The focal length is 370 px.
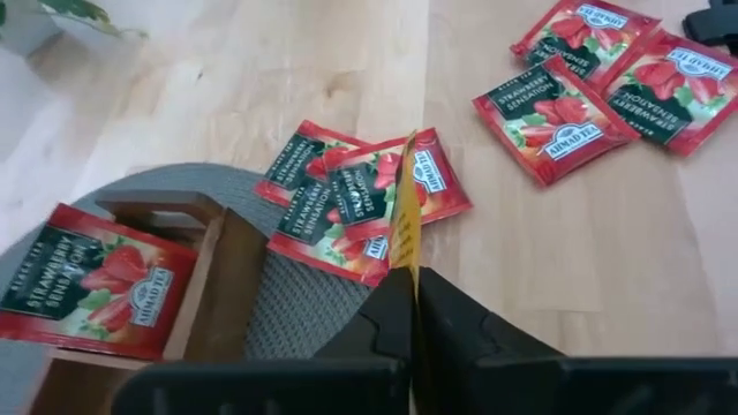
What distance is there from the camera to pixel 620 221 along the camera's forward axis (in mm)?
196

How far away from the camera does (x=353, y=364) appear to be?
0.036 metres

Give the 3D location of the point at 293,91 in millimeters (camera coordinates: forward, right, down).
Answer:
(293, -62, -94)

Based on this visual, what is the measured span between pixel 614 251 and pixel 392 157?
0.436 feet

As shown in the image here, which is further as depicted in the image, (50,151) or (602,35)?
(50,151)

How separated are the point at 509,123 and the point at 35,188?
14.85 inches

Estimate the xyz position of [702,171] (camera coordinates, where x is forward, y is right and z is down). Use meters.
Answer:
(0.198, 0.177, -0.022)

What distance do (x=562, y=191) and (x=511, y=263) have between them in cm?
5.2

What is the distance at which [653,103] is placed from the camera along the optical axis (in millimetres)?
217

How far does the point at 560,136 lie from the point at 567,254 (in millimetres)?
73

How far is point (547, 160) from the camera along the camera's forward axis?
0.217m

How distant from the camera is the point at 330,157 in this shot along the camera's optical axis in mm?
245

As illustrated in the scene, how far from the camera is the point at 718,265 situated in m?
0.177

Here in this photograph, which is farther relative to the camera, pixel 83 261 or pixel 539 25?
pixel 539 25

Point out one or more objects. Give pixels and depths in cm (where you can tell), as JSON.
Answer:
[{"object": "red sachet", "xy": [85, 283], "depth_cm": 18.8}, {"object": "orange sachet", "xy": [406, 219]}]

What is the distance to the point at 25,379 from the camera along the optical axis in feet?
0.750

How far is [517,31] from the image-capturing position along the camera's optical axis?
27.1cm

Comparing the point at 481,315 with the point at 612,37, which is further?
the point at 612,37
